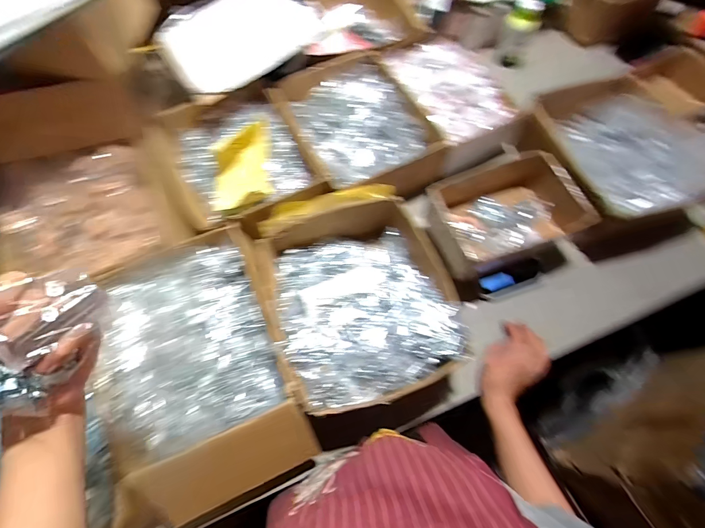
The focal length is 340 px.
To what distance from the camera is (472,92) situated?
723mm

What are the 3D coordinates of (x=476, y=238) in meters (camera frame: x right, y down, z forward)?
(0.237, -0.049, 0.653)

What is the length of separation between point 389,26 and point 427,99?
25.5 cm

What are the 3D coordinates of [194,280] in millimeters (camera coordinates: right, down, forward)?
(-268, 29, 581)

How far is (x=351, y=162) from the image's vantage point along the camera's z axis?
743 mm

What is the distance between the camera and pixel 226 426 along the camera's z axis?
0.493 m

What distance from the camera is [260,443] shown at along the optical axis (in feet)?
1.616

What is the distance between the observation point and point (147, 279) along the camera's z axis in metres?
0.578

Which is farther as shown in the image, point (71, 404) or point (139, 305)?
point (139, 305)

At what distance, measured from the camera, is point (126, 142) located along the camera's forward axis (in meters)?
0.680

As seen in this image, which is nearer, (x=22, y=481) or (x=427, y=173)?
(x=22, y=481)

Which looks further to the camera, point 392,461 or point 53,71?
point 53,71

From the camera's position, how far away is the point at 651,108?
67.2 cm

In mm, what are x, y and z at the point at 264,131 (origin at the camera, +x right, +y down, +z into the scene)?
(-177, -268, 687)

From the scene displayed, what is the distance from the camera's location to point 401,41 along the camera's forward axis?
0.802 meters

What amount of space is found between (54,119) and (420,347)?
85.6 cm

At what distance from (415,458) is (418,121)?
0.620 m

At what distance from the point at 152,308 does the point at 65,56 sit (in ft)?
1.328

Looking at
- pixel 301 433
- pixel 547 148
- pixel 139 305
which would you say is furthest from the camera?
pixel 547 148

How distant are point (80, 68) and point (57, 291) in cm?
46.0

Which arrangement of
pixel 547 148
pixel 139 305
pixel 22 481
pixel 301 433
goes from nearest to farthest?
pixel 22 481, pixel 301 433, pixel 139 305, pixel 547 148

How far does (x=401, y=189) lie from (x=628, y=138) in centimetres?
53.4

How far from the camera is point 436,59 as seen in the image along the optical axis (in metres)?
0.747
